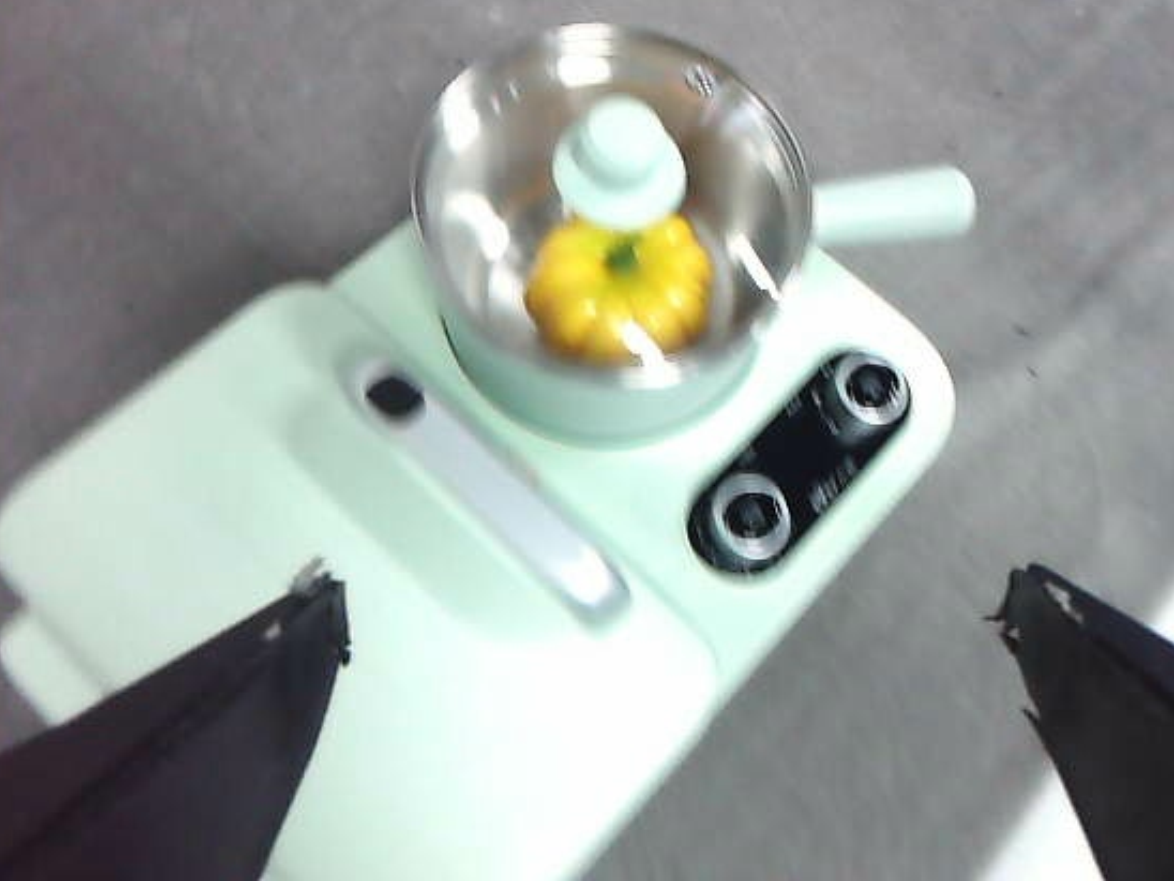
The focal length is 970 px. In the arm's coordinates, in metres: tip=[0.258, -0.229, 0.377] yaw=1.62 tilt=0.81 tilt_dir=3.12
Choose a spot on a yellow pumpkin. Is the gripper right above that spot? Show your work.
Yellow pumpkin: at (605, 290)
Going straight down, the gripper lands at: (637, 757)
Offset right in the picture ≈ -0.015 m
Offset up in the picture ≈ 0.176 m
Picture right, in the arm's axes = (cos(yaw), sin(yaw)) = (cos(1.62), sin(1.62)) = (-0.049, 0.999)
Picture up, in the arm's axes = (-sin(yaw), cos(yaw)) = (-0.999, -0.049)
Move = offset right × picture right + offset up × picture up = -0.015 × (-0.049, 0.999) + 0.176 × (-0.999, -0.049) = (-0.175, -0.024) m
Target = tip + move = (0.258, -0.229) + (-0.175, -0.024) = (0.083, -0.253) m
Length of the move = √((-0.175)² + (-0.024)²) = 0.177 m
Lined up (within 0.02 m)? 0.177 ≥ 0.02, so no
